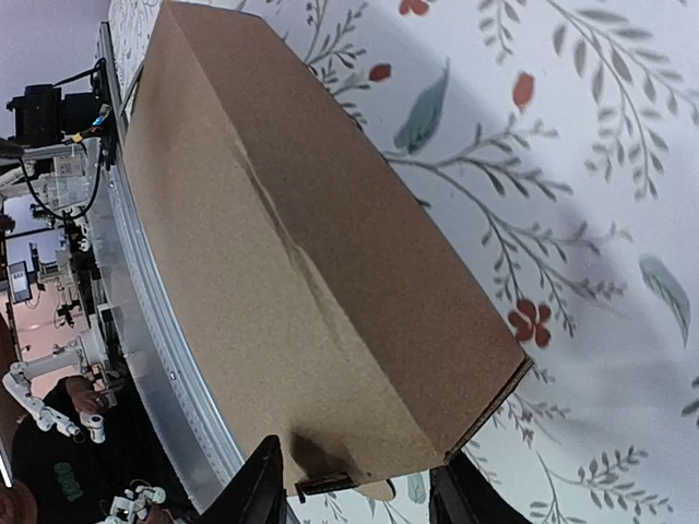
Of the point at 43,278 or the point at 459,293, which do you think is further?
the point at 43,278

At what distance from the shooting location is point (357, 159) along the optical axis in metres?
0.108

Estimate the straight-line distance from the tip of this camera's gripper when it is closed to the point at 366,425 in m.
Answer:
0.024

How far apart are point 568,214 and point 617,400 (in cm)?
5.2

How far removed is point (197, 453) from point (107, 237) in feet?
1.323

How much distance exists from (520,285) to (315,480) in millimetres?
81

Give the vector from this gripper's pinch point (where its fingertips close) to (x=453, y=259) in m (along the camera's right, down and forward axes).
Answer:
(0.028, -0.053, 0.009)

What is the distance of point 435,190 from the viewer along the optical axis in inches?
4.26

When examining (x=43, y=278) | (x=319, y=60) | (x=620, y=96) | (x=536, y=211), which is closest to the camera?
(x=620, y=96)

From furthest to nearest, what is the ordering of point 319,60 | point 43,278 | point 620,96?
point 43,278, point 319,60, point 620,96

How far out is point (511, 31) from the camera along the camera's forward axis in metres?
0.079

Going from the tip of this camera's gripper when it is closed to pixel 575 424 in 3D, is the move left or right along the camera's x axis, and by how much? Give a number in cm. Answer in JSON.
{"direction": "right", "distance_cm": 6.3}

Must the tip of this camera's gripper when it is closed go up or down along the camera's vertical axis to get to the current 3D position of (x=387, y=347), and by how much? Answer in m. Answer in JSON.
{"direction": "up", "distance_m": 0.035}

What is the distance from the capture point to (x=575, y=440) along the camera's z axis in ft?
0.288

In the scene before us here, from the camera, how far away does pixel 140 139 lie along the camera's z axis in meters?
0.155

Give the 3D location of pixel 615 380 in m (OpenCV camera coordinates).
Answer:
(0.070, 0.032, 0.078)

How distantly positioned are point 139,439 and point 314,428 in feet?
3.557

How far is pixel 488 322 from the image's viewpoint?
9.4cm

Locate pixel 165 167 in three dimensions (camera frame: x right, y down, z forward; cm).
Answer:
(-7.3, -3.7, 13.2)

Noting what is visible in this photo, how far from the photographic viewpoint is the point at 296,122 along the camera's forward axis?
10.5cm

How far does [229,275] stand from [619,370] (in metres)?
0.112

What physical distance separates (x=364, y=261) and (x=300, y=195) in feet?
0.072

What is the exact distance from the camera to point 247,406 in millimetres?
119

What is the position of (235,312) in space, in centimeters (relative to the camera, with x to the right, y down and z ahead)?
(-3.5, 1.6, 10.9)

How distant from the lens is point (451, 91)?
0.097 metres
